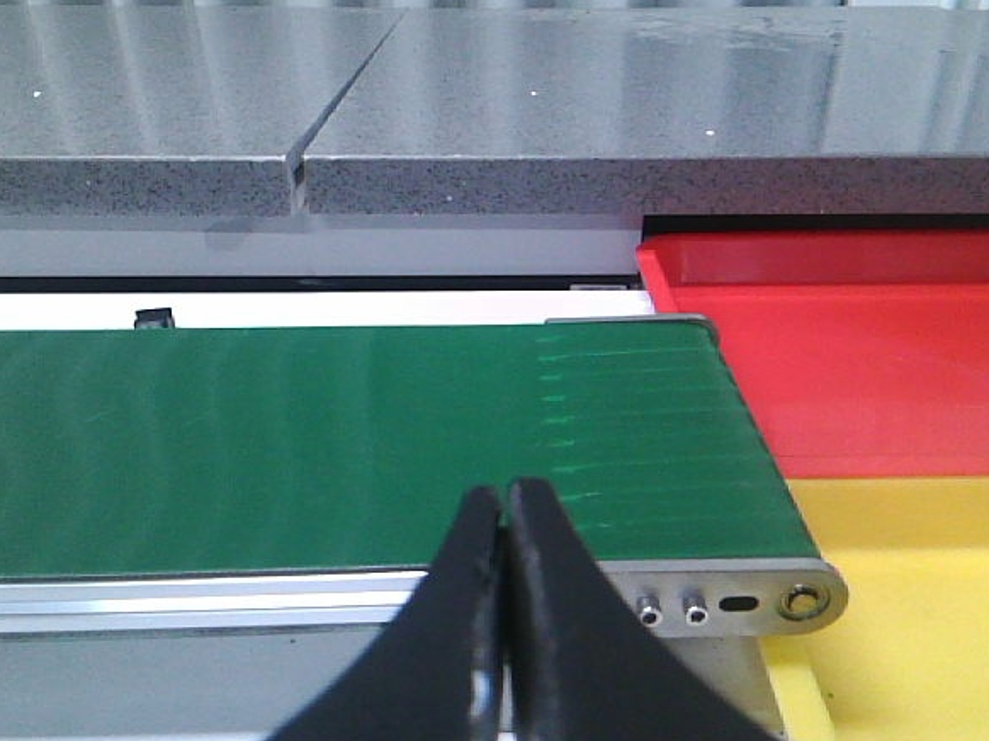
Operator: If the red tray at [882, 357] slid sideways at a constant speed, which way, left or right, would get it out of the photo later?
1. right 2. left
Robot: 2. left
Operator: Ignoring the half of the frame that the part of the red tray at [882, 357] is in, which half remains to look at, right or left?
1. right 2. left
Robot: 2. left
